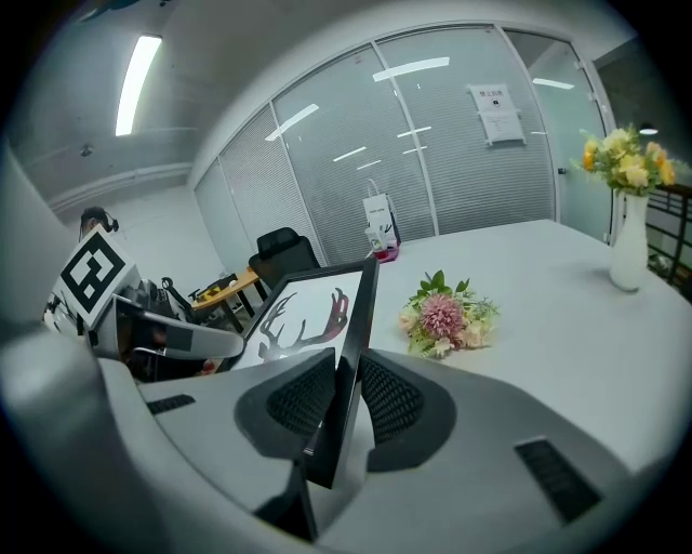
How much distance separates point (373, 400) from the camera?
0.090m

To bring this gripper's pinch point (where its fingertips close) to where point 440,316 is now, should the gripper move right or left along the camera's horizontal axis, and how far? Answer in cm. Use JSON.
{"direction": "right", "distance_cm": 13.8}

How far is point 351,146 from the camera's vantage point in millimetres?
1127

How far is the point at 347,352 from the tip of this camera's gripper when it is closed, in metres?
0.010

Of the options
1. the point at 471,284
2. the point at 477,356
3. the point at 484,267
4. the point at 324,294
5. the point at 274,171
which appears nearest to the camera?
the point at 324,294

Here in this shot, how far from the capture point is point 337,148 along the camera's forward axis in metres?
1.170

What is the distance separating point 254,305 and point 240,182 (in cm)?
211.2

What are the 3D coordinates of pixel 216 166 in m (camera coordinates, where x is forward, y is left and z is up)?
(1.691, 1.885, 1.514)

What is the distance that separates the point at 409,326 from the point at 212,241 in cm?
348.6

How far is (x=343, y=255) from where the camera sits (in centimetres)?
160.9

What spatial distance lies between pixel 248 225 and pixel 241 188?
48.2 cm

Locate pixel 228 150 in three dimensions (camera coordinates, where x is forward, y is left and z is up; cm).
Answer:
(152.3, 155.6, 156.8)

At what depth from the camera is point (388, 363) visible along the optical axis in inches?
3.52

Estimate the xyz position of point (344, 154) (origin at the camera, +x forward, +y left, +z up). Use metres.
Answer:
(1.175, 0.043, 0.977)

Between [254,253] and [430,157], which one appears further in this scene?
[254,253]

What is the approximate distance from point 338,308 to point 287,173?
1.748 meters

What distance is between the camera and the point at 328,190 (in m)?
1.372

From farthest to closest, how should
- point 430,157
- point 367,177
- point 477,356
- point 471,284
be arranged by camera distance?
point 367,177 → point 430,157 → point 471,284 → point 477,356

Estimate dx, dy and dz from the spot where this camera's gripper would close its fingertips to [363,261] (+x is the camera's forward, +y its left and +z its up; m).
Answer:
(0.069, -0.022, 0.065)

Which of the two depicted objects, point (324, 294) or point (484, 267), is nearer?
point (324, 294)

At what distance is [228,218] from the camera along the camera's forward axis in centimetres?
201.3

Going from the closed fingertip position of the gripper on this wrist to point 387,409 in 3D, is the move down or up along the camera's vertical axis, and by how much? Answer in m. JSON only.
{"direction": "down", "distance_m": 0.025}

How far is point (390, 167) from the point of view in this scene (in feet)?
3.623

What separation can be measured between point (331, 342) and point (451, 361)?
210mm

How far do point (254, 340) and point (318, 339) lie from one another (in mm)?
75

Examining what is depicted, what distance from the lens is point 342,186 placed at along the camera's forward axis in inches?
51.61

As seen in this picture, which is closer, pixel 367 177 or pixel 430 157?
pixel 430 157
